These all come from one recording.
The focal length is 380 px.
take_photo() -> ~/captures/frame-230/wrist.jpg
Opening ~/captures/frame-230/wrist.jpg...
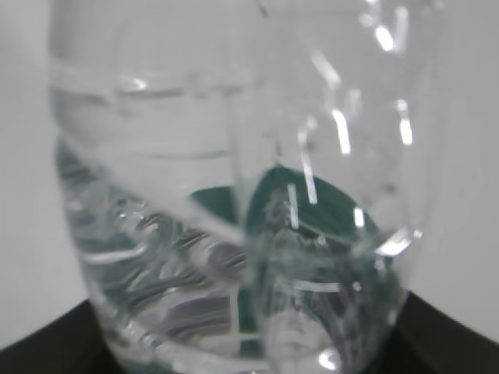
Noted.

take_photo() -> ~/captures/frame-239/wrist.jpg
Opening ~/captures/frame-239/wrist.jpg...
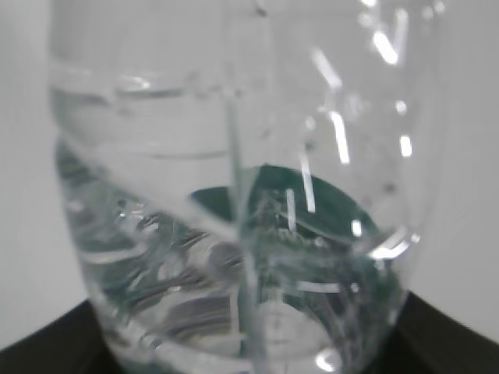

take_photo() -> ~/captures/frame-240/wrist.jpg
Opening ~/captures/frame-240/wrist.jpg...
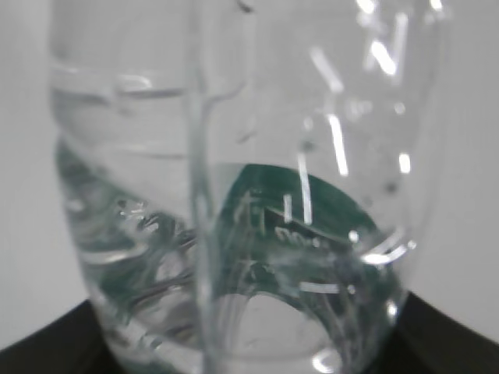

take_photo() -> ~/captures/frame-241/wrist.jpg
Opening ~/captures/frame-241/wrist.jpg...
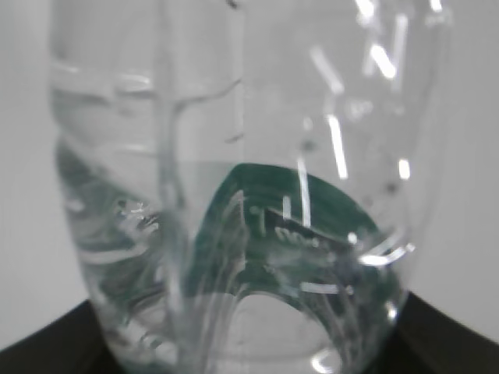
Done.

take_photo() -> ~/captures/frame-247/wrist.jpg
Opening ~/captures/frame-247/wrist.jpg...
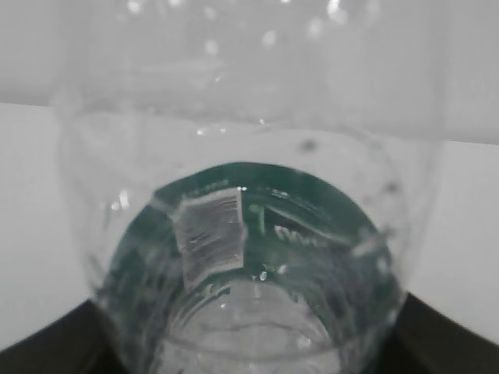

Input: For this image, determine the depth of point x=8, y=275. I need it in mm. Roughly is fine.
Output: ~201 millimetres.
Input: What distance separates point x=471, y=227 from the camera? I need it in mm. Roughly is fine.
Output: ~240 millimetres.
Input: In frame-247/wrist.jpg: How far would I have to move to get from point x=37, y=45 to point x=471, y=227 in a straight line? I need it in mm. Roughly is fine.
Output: ~386 millimetres.
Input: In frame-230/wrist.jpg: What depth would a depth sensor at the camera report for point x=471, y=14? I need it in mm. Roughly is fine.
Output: ~298 millimetres.
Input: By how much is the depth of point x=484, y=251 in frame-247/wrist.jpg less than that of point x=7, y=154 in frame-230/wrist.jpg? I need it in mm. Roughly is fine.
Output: 35 millimetres.
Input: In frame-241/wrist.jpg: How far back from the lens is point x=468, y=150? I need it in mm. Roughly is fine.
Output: ~216 millimetres.
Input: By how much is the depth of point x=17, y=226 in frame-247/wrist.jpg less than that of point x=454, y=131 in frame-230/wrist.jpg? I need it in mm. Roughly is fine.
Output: 59 millimetres.
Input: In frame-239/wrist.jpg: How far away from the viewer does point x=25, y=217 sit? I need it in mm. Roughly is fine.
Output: ~275 millimetres.
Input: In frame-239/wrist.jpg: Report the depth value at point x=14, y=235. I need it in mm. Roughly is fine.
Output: ~264 millimetres.
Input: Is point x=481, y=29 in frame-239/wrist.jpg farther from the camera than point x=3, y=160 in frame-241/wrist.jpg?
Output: Yep.
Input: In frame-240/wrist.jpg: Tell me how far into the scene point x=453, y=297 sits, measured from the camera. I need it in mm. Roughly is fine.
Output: ~211 millimetres.
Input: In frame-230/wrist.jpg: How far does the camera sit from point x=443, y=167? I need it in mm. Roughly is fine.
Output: ~292 millimetres.
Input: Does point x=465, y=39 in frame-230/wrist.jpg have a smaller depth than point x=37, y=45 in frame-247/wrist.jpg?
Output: Yep.
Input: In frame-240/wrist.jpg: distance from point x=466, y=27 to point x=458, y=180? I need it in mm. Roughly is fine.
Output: ~87 millimetres.
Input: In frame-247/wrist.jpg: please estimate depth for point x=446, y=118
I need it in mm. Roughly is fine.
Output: ~346 millimetres.
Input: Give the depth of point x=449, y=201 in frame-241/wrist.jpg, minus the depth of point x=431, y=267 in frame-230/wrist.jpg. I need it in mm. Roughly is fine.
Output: -63 millimetres.
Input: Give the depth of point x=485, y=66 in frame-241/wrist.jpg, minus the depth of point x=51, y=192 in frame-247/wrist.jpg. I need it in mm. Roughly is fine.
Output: -47 millimetres.
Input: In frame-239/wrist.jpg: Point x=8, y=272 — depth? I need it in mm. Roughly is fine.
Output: ~258 millimetres.
